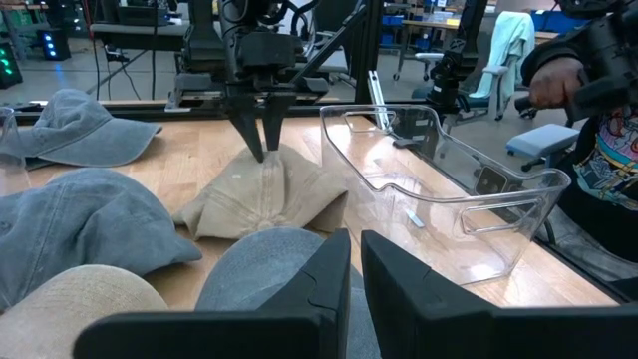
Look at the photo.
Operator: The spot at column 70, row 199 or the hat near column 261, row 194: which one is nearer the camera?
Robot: The spot at column 70, row 199 is in front.
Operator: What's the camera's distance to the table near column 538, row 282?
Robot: Depth: 32.7 centimeters.
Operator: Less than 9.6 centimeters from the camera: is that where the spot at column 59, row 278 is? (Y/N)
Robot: N
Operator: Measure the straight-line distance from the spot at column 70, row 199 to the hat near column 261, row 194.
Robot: It's about 16.9 centimeters.
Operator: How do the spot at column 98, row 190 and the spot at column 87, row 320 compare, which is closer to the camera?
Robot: Going with the spot at column 87, row 320.
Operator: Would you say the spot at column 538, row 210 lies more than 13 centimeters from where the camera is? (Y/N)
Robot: Y
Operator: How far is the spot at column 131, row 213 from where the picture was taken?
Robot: Looks like 28.8 centimeters.
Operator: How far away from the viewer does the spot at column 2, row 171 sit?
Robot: That's 28.4 centimeters.
